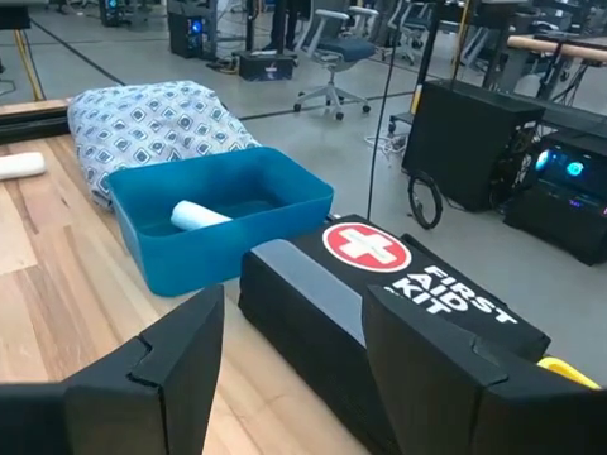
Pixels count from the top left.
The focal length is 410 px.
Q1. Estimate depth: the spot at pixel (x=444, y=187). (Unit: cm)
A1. Approximately 241.0cm.

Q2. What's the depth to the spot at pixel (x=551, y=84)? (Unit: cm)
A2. Approximately 258.2cm.

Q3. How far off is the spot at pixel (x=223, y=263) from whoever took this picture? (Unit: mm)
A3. Approximately 343mm.

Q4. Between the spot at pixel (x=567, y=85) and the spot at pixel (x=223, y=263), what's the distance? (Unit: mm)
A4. Approximately 3322mm.

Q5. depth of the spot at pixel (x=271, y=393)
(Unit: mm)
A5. Approximately 274mm.

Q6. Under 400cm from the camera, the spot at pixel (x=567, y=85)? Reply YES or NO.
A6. YES.

